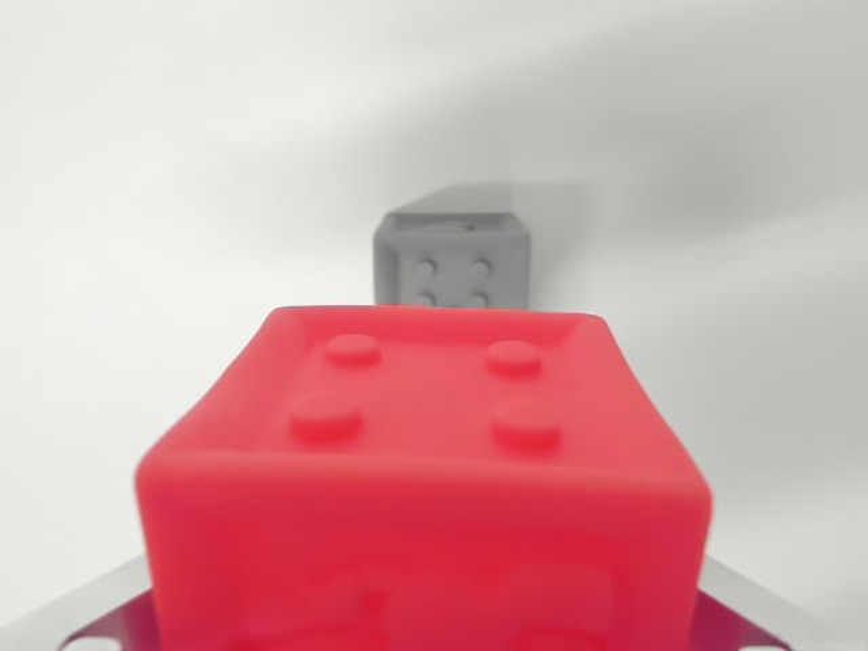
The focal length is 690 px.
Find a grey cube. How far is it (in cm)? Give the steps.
Location: (436, 258)
Endpoints: (374, 258), (529, 260)
Size in the image = sqrt((529 - 374)**2 + (260 - 258)**2) = 155 px
True size ~ 5.4 cm
Distance = focal length * true size / size in the image = 690 * 5.4 / 155 = 24.0 cm
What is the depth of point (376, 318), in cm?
10.2
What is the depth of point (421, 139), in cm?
28.1
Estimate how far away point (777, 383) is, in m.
0.31
